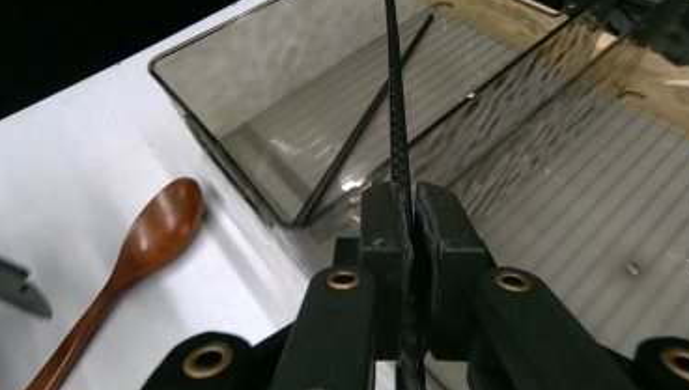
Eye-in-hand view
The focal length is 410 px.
What is the true 3D distance from pixel (77, 112) to pixel (548, 69)? In inches, please. Leave out the unit.
14.4

If you measured straight from pixel (163, 101) to the wooden spoon at (144, 241) with a ruler, what would you get? In inches, please. Leave out the unit.
5.6

Please report the distance between the lens and pixel (518, 288). In inches, please. Leave out the unit.
2.6

Of pixel (163, 101) and pixel (609, 174), which sits deeper in the scene?
pixel (163, 101)

Find the depth of the wooden spoon at (144, 241). In inches, please. Leave out the unit.
9.9

What's the camera depth reading for pixel (374, 90)? In inches, please. Leave out the unit.
12.4

